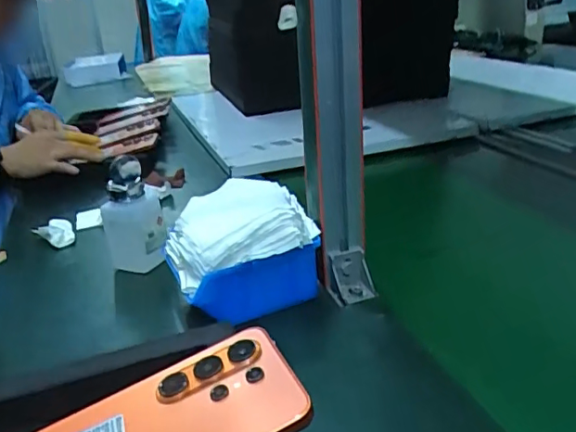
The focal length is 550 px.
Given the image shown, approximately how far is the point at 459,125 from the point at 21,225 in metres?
0.829

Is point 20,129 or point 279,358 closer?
point 279,358

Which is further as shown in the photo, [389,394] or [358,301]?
[358,301]

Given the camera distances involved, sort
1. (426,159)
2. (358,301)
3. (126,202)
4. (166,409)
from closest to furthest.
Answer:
(166,409), (358,301), (126,202), (426,159)

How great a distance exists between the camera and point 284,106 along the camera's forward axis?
1.179 m

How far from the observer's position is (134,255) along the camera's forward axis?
0.620 meters

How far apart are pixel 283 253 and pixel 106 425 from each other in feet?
0.777

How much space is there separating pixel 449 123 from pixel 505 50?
0.930 m

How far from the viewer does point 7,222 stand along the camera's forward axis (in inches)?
38.39

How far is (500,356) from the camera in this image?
111.1 centimetres

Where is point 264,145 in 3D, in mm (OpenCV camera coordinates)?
(-43, -130, 1005)

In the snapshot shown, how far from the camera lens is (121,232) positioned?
0.615 meters

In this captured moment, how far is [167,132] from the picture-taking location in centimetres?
125.5

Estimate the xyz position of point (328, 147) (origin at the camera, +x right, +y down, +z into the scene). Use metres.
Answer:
(0.036, -0.060, 0.484)

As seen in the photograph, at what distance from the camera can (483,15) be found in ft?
7.014

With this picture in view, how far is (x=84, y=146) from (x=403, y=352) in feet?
2.482

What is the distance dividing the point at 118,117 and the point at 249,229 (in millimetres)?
1027

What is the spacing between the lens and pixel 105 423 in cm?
27.6

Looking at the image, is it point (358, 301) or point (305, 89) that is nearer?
point (305, 89)

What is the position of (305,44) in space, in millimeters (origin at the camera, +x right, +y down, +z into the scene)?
(14, -138, 441)

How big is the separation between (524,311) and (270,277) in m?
0.813

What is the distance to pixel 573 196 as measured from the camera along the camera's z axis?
39.62 inches

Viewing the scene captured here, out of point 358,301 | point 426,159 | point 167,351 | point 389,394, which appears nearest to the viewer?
point 167,351
